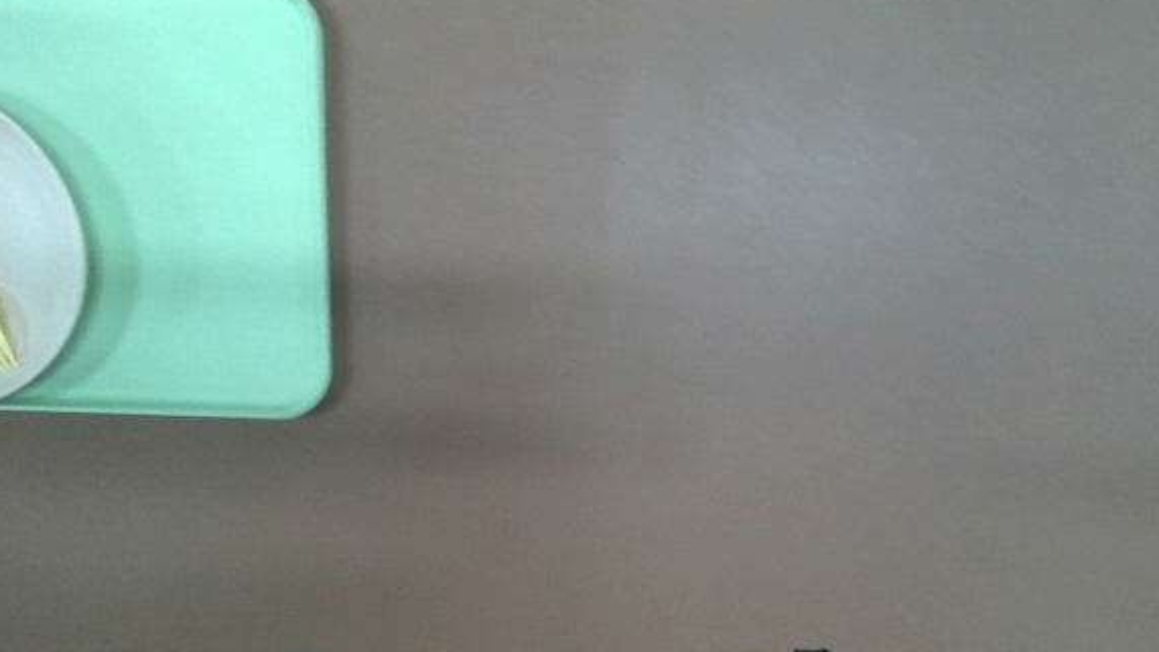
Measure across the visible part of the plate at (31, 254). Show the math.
Physical span ≈ 15.6 cm
Edges: (23, 131), (23, 386)
Span in pixels = 386 - 131 = 255 px
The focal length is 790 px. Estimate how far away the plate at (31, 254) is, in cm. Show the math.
Distance from the camera = focal length · physical span / span in pixels = 790 · 15.6 / 255 = 48.3 cm
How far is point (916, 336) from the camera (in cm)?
50.2
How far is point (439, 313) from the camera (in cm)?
50.0
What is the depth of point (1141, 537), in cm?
52.7
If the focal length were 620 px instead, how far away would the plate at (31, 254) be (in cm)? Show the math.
Distance from the camera = focal length · physical span / span in pixels = 620 · 15.6 / 255 = 37.9 cm
